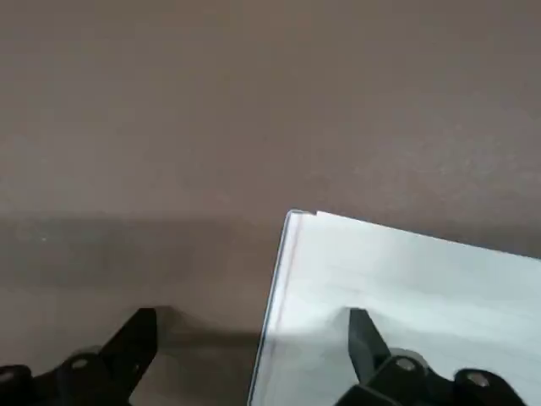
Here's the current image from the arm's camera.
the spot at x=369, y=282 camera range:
14.1 cm
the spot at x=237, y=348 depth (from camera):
15.0 cm
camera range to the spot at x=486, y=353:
13.8 cm
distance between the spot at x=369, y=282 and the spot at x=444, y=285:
3.1 cm
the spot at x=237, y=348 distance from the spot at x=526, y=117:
16.9 cm
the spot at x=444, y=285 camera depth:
13.9 cm
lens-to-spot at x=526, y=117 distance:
14.8 cm
